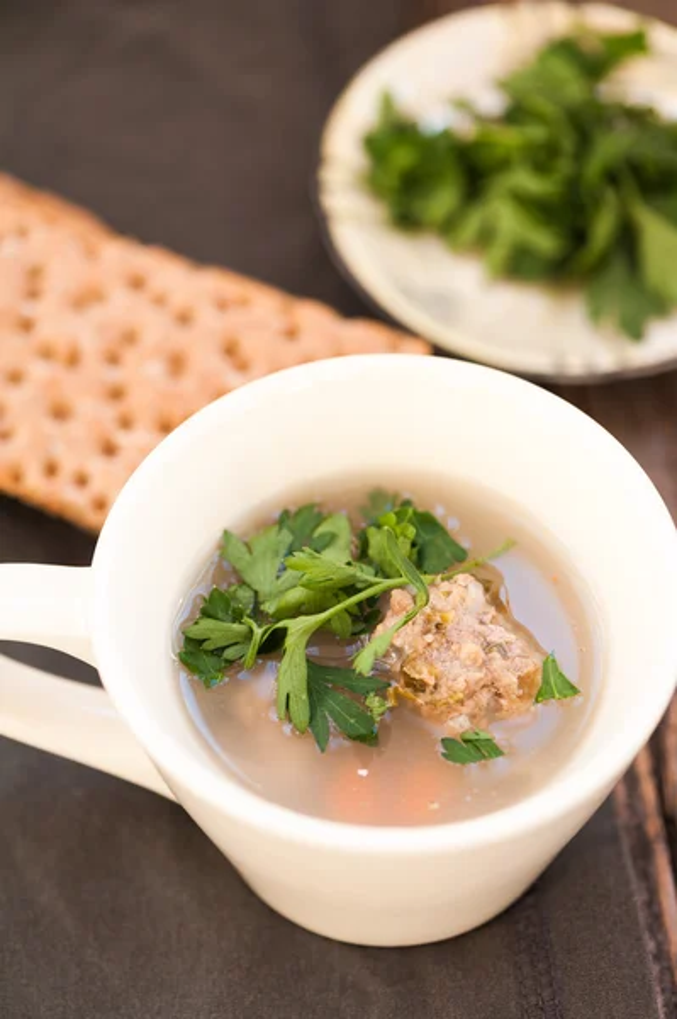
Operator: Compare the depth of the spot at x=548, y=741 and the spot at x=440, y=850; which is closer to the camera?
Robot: The spot at x=440, y=850.
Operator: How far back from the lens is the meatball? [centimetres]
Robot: Approximately 26.8 cm.
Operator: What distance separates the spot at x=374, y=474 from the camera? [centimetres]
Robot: Approximately 29.9 cm.
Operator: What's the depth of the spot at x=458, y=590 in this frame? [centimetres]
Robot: Approximately 27.4 cm.
